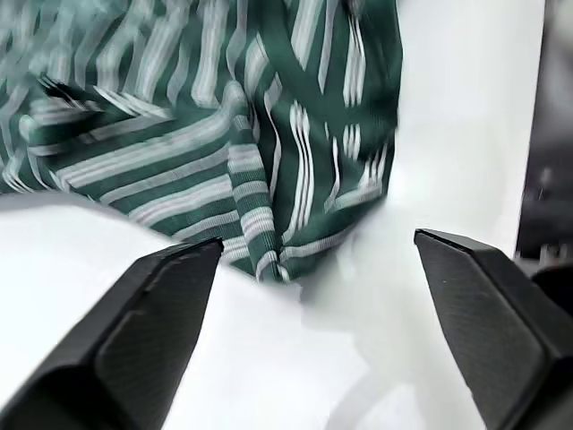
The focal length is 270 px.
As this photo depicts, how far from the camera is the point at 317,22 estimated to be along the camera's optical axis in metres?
0.155

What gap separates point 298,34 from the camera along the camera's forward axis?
6.15 inches

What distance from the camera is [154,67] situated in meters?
0.177

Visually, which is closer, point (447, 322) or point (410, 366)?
point (447, 322)

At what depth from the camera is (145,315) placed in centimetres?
5.8

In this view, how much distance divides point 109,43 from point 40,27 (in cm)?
8.4

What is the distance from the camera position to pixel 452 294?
0.258ft

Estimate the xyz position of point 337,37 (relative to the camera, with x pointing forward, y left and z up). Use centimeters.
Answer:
(15.4, -2.3, 10.9)

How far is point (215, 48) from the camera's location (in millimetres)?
169

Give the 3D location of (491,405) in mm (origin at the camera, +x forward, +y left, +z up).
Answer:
(62, -45, -41)

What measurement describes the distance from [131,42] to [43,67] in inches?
2.75

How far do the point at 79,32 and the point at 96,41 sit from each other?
22 millimetres

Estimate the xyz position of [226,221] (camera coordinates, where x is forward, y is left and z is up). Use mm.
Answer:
(156, 40, 5)

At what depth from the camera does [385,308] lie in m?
0.142

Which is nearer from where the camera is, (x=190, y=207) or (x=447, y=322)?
(x=447, y=322)

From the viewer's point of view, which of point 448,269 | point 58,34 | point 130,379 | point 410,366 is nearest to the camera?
point 130,379

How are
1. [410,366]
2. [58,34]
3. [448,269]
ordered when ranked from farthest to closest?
1. [58,34]
2. [410,366]
3. [448,269]

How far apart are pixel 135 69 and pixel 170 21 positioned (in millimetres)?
42

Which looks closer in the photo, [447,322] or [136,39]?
[447,322]

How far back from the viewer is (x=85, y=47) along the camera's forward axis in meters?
0.183

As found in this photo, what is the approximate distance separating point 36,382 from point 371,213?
142 mm

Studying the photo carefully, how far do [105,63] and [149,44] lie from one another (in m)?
0.031

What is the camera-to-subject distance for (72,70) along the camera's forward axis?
18.1 cm
